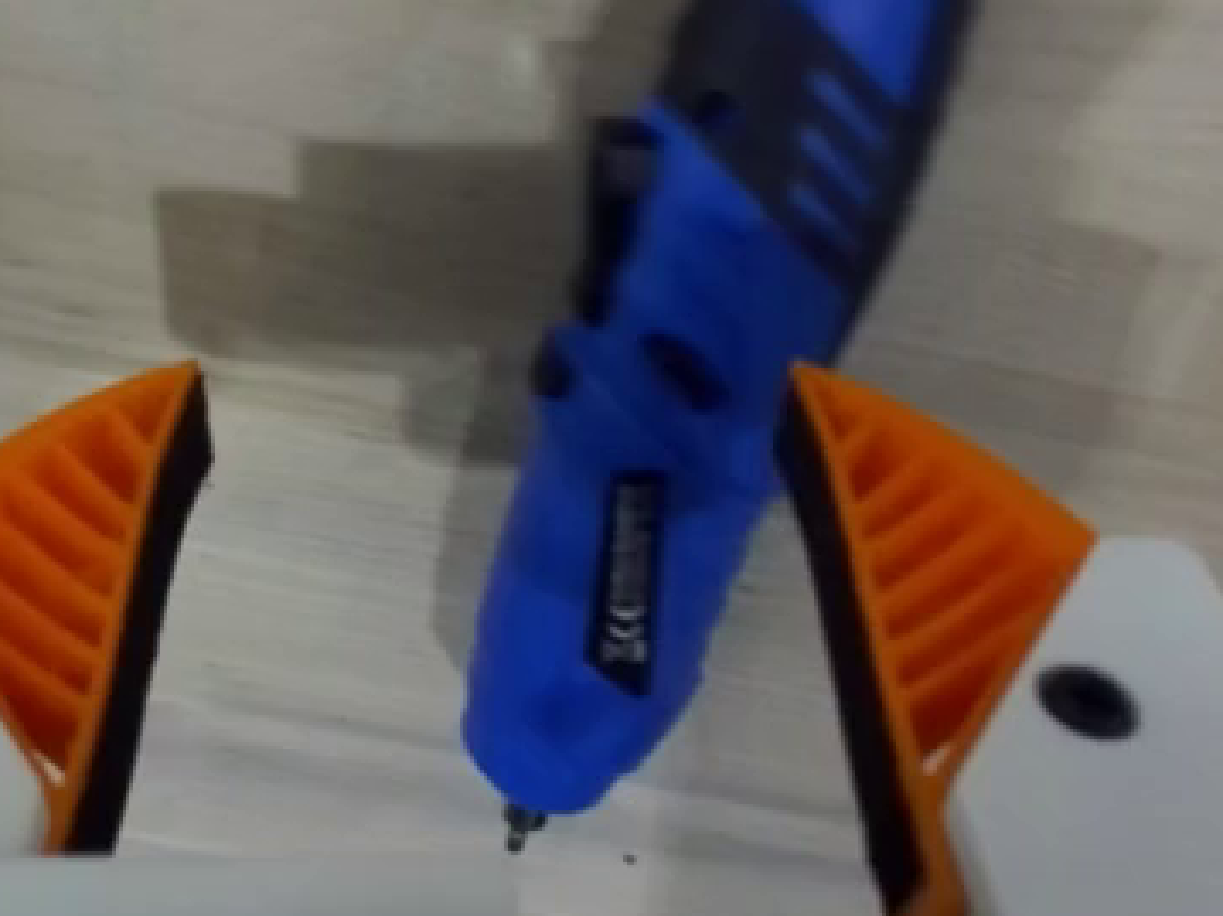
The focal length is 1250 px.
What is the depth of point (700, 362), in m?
0.208
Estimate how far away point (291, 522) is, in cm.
27.6
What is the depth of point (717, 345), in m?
0.206
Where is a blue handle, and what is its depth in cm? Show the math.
Position in the image: (754, 182)
Edge pixels: (589, 259), (839, 347)
Apparent size = sqrt((839 - 589)^2 + (347 - 259)^2) = 265 px
Actual size: about 4.4 cm
Distance from the camera = focal length * actual size / apparent size = 1250 * 4.4 / 265 = 20.8 cm
